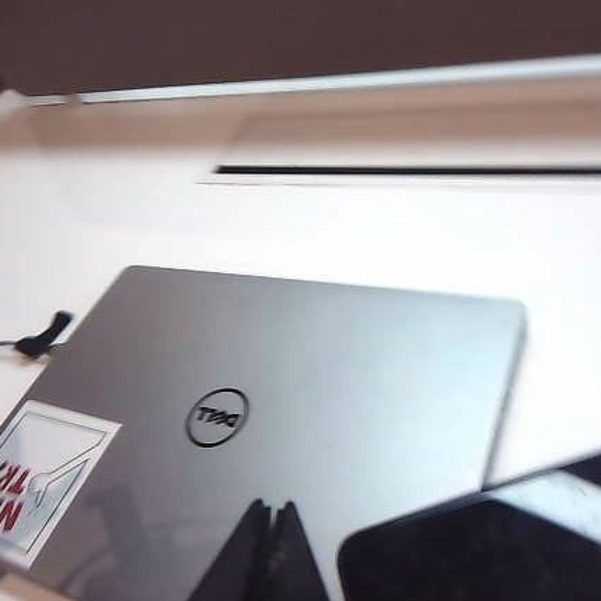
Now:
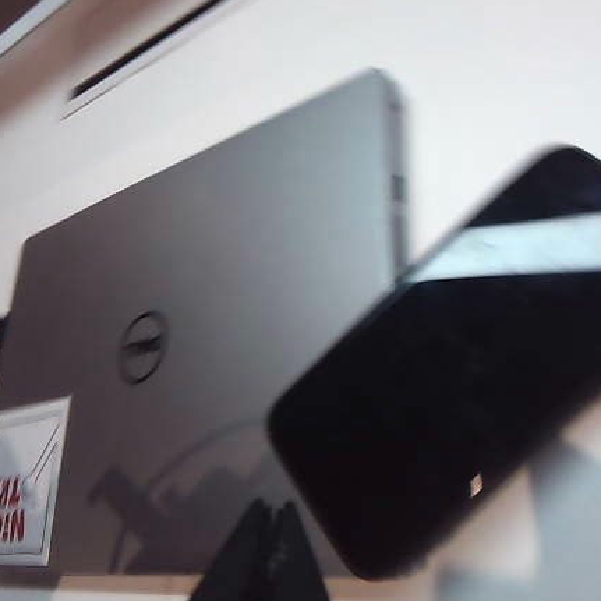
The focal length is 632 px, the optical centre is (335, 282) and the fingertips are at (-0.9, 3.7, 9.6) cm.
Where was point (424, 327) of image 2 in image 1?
[505, 535]
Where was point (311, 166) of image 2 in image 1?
[437, 348]
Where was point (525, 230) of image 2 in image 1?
out of view
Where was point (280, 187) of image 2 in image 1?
[402, 350]
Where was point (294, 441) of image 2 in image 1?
[356, 576]
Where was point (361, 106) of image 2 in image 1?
[498, 325]
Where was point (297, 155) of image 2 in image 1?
[427, 332]
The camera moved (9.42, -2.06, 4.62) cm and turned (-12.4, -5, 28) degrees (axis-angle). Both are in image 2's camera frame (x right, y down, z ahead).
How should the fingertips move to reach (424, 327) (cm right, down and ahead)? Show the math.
Same point in image 1: (505, 535)
Lens distortion: small
Corrected for the turn = (505, 535) rotated by (12.4, 5, -28) degrees = (621, 279)
Disparity in x = 621 - 424 = 197 px
Pixels from centre = 621 - 335 = 286 px
Depth = (focal length * move right - pixels from centre * move ahead) / disparity = (632 * 9.42 - 286 * 4.62) / 197 = (5953.44 - 1321.32) / 197 = 4632.12 / 197 = 23.5 cm
Right of the camera = (x - centre x) * depth / focal length = (424 - 335) * 23.5 / 632 = 3.3 cm
Down from the camera = (y - centre y) * depth / focal length = (327 - 282) * 23.5 / 632 = 1.7 cm
Offset = (right, down, depth) - fingertips = (3.3, 1.7, 23.5) - (-0.9, 3.7, 9.6) = (4.2, -2.0, 13.9) cm
Between the fingers? no
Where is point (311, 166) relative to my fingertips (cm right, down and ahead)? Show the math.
Same point in image 1: (437, 348)
Lens distortion: small
Corrected for the turn = (437, 348) rotated by (12.4, 5, -28) degrees = (480, 145)
Disparity in x = 480 - 311 = 169 px
Pixels from centre = 480 - 335 = 145 px
Depth = (focal length * move right - pixels from centre * move ahead) / disparity = (632 * 9.42 - 145 * 4.62) / 169 = (5953.44 - 669.9) / 169 = 5283.54 / 169 = 31.3 cm
Right of the camera = (x - centre x) * depth / focal length = (311 - 335) * 31.3 / 632 = -1.2 cm
Down from the camera = (y - centre y) * depth / focal length = (166 - 282) * 31.3 / 632 = -5.7 cm
Offset = (right, down, depth) - fingertips = (-1.2, -5.7, 31.3) - (-0.9, 3.7, 9.6) = (-0.3, -9.4, 21.7) cm
Between the fingers? no
